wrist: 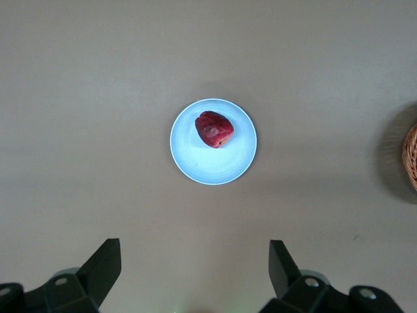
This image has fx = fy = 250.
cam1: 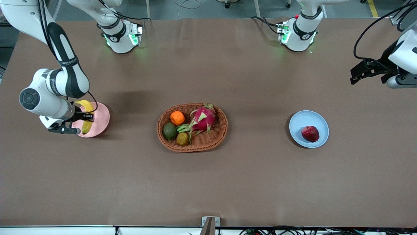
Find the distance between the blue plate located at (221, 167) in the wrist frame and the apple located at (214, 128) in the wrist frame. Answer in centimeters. 11.5 centimetres
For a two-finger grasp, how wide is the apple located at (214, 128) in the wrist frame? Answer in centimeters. 8.2 centimetres
